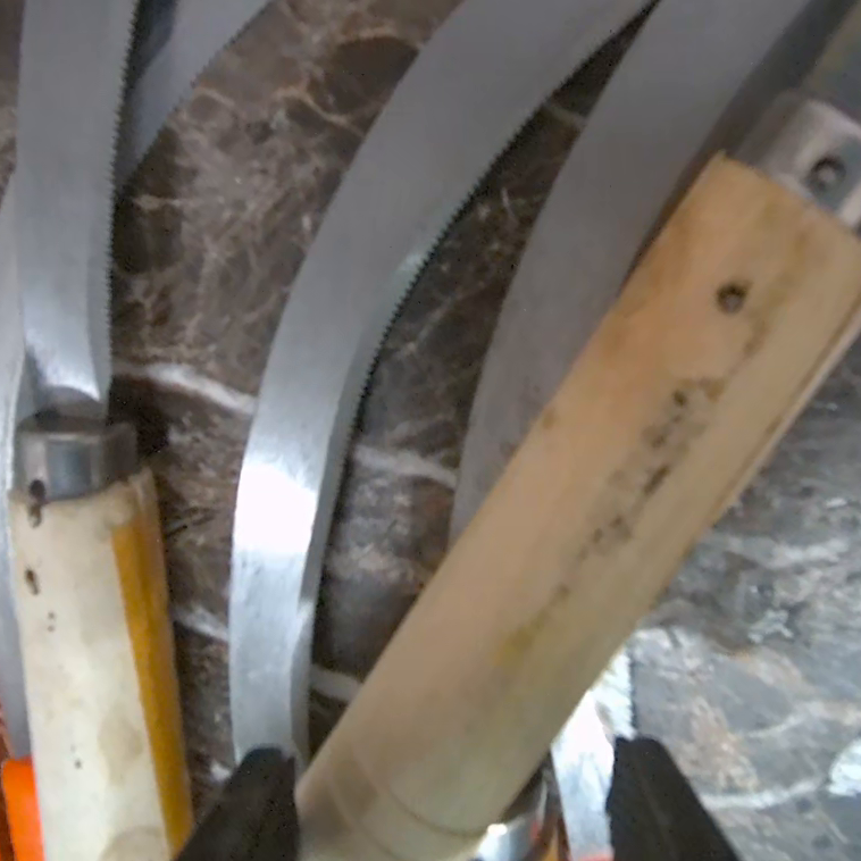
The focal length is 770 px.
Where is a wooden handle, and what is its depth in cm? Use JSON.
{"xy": [744, 307], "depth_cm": 7.7}
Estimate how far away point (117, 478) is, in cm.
11.6
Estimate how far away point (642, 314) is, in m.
0.08
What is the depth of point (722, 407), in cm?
7.8
